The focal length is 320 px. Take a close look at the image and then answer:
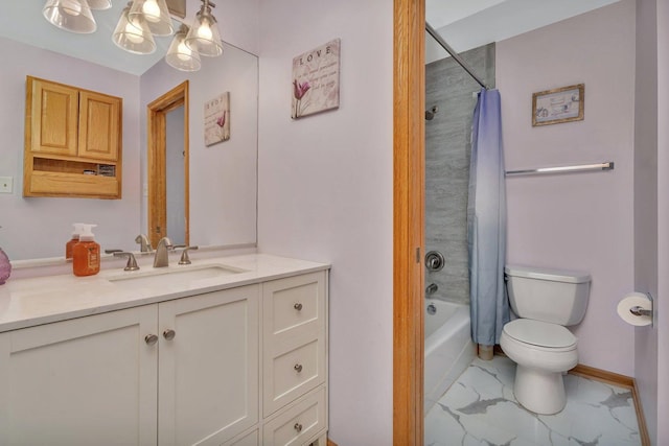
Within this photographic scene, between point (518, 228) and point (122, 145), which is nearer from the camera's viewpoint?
point (122, 145)

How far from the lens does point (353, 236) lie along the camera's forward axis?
4.30ft

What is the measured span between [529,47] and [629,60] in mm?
561

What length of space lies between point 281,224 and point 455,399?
1.39 m

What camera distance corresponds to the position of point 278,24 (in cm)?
164

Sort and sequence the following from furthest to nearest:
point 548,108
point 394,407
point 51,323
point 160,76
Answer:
1. point 548,108
2. point 160,76
3. point 394,407
4. point 51,323

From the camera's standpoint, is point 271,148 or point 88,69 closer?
point 88,69

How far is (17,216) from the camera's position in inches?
42.0

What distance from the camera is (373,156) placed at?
124 cm

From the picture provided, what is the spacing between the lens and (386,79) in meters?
1.20

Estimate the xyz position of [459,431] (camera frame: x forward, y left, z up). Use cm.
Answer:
(154, -61, -102)

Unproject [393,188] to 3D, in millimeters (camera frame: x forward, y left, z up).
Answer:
(1174, -220, 128)

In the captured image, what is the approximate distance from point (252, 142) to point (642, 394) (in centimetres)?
236

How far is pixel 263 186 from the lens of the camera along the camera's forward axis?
5.64ft

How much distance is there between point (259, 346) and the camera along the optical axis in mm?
1147

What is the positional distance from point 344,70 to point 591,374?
2.35 metres

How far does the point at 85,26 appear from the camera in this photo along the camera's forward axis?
116cm

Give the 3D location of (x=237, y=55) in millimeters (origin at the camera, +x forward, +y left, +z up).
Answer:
(1687, 517, 893)

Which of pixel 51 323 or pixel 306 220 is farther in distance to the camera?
pixel 306 220

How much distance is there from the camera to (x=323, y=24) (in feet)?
4.65

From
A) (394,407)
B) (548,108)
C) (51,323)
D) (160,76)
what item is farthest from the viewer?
(548,108)

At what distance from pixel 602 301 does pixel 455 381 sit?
40.8 inches

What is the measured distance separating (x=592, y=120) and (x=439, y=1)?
1273 mm
